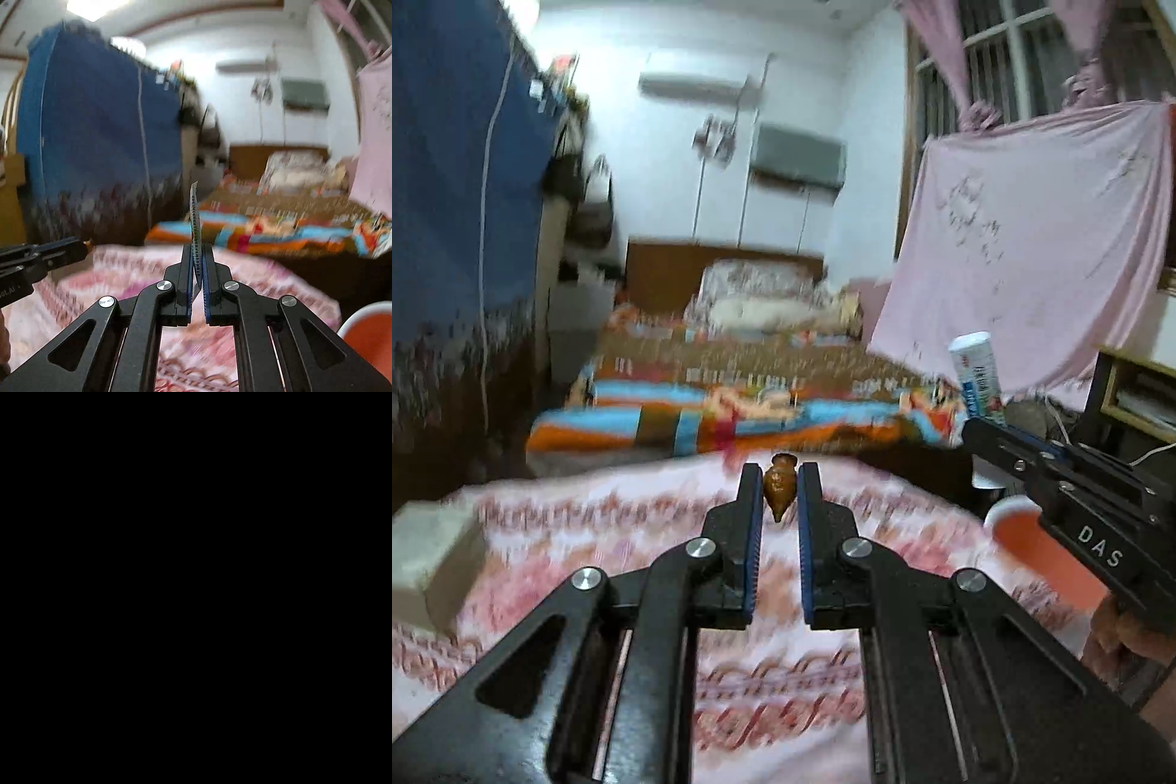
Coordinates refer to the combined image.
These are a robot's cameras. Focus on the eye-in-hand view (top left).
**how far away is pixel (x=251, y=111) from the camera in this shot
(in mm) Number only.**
2365

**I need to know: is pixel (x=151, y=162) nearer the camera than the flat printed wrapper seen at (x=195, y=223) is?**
No

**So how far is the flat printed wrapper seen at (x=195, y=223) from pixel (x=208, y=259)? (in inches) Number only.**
1.1

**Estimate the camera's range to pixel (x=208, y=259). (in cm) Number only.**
9.7

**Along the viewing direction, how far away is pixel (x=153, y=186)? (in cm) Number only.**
143.2

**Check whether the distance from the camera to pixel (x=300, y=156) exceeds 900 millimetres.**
Yes

